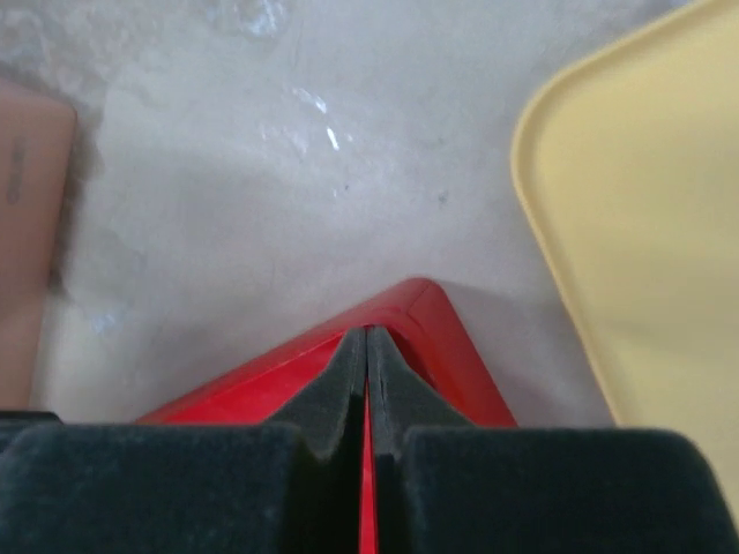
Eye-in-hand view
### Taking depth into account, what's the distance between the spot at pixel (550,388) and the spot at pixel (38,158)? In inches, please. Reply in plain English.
~10.0 inches

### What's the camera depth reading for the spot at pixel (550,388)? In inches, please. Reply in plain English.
I'd estimate 8.2 inches.

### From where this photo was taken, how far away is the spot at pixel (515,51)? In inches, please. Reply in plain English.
Its depth is about 7.4 inches.

